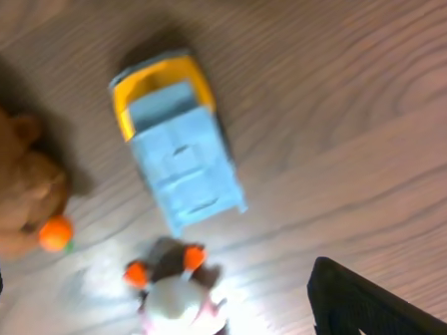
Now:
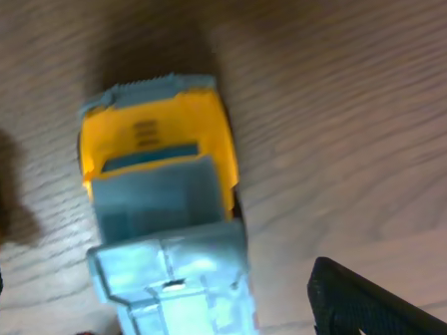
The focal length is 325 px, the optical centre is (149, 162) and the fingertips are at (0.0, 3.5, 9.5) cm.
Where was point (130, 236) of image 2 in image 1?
[151, 125]
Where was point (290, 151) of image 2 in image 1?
[251, 94]
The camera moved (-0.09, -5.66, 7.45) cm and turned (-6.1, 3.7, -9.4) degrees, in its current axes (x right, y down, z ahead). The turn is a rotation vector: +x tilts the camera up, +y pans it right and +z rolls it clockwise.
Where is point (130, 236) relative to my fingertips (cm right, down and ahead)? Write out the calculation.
In image 1: (151, 125)
Lens distortion: small
Without the rotation = (151, 125) rotated by (6.1, -3.7, 9.4) degrees = (139, 89)
Disparity in y = 89 - 236 = -147 px
Pixels from centre = 89 - 162 = -73 px
Depth = (focal length * move down - pixels from centre * move ahead) / disparity = (325 * (-5.66) - (-73) * 7.45) / (-147) = (-1839.5 - (-543.85)) / (-147) = -1295.65 / (-147) = 8.8 cm
Right of the camera = (x - centre x) * depth / focal length = (130 - 149) * 8.8 / 325 = -0.5 cm
Down from the camera = (y - centre y) * depth / focal length = (236 - 162) * 8.8 / 325 = 2.0 cm
Offset = (right, down, depth) - fingertips = (-0.5, 2.0, 8.8) - (0.0, 3.5, 9.5) = (-0.5, -1.5, -0.7) cm
Between the fingers? maybe
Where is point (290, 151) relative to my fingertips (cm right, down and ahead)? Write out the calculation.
In image 1: (251, 94)
Lens distortion: small
Without the rotation = (251, 94) rotated by (6.1, -3.7, 9.4) degrees = (243, 75)
Disparity in y = 75 - 151 = -76 px
Pixels from centre = 75 - 162 = -87 px
Depth = (focal length * move down - pixels from centre * move ahead) / disparity = (325 * (-5.66) - (-87) * 7.45) / (-76) = (-1839.5 - (-648.15)) / (-76) = -1191.35 / (-76) = 15.7 cm
Right of the camera = (x - centre x) * depth / focal length = (290 - 149) * 15.7 / 325 = 6.8 cm
Down from the camera = (y - centre y) * depth / focal length = (151 - 162) * 15.7 / 325 = -0.5 cm
Offset = (right, down, depth) - fingertips = (6.8, -0.5, 15.7) - (0.0, 3.5, 9.5) = (6.8, -4.0, 6.2) cm
Between the fingers? no
